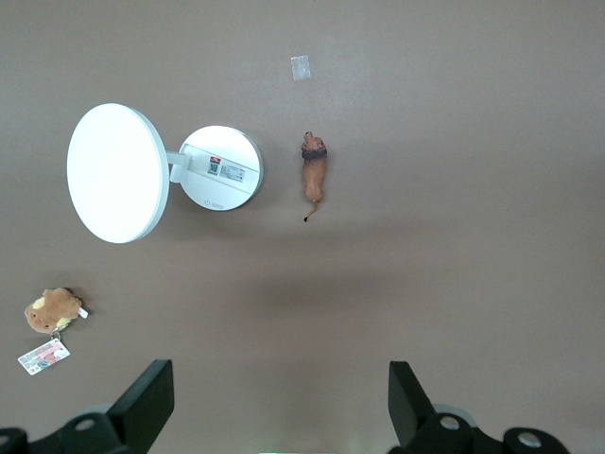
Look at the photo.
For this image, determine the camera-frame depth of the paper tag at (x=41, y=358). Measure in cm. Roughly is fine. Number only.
62
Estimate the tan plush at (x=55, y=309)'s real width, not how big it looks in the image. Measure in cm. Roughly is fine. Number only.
8
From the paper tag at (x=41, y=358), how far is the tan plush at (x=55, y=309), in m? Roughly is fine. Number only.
0.12
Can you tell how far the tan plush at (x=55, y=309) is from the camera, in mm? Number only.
573
